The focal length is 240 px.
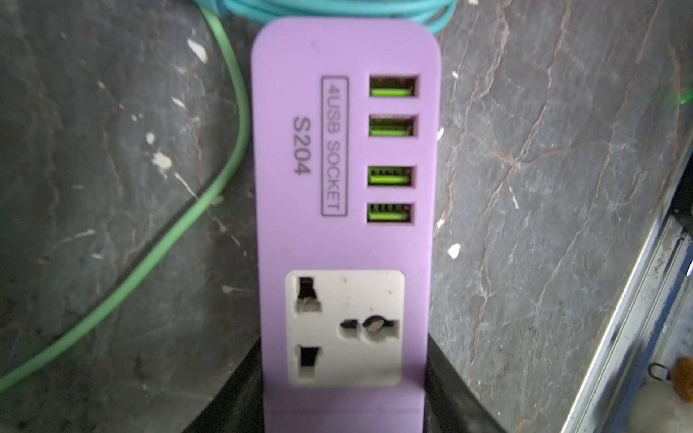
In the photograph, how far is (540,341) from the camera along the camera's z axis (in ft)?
0.509

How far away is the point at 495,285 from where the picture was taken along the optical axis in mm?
137

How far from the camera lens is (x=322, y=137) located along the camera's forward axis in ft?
0.215

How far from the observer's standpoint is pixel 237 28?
8.4 centimetres

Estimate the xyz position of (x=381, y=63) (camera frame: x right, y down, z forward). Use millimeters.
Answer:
(10, -36, 66)

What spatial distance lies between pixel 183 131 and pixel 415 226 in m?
0.082

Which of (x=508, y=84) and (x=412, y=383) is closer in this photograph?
(x=412, y=383)

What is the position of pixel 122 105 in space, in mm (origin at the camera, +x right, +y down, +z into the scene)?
(-71, -29, 77)

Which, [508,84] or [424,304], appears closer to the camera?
[424,304]

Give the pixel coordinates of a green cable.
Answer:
[188,224]

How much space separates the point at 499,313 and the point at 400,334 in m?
0.102

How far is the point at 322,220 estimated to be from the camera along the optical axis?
0.068 meters

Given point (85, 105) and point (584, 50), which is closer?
point (85, 105)

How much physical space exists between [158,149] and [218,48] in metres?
0.038

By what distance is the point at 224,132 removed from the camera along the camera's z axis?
86 mm

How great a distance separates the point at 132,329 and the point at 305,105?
0.307 ft

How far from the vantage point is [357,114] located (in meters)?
0.066

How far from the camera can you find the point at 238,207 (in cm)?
9.1

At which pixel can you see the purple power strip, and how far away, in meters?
(345, 150), 0.066 meters
